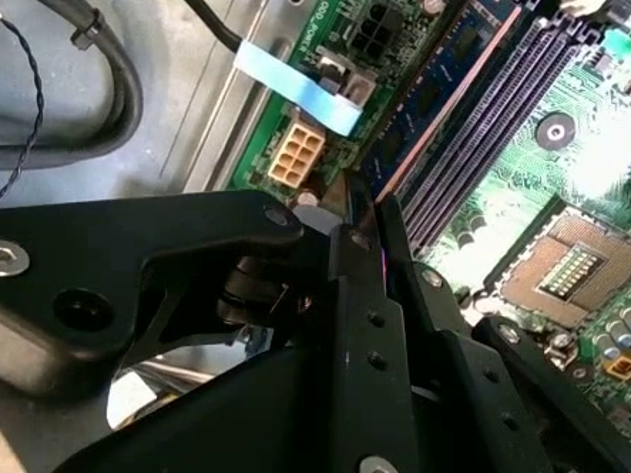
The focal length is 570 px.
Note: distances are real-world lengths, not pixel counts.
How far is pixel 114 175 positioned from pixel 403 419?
153mm

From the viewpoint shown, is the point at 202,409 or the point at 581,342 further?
the point at 581,342

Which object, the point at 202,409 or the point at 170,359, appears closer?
the point at 202,409

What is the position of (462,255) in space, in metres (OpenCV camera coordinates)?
(0.051, 0.007, 0.192)

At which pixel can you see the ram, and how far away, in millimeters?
[446, 83], 147 millimeters

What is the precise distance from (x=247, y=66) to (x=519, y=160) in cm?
8.7

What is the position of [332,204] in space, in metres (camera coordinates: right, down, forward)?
(0.005, -0.010, 0.169)

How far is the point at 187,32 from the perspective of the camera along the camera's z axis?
0.17 m

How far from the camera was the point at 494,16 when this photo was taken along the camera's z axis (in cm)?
13.8

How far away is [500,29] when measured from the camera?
5.39 inches

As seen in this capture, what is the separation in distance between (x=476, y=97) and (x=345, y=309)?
3.60 inches

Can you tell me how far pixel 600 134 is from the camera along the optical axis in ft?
0.55

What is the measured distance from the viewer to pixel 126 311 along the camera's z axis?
0.07 m

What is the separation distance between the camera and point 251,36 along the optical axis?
0.17 metres

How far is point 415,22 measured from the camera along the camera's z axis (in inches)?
5.92

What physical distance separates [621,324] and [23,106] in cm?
22.2

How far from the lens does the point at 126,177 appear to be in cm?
19.6

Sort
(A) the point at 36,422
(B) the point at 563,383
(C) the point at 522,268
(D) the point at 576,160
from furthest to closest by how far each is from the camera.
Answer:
(C) the point at 522,268 → (D) the point at 576,160 → (B) the point at 563,383 → (A) the point at 36,422
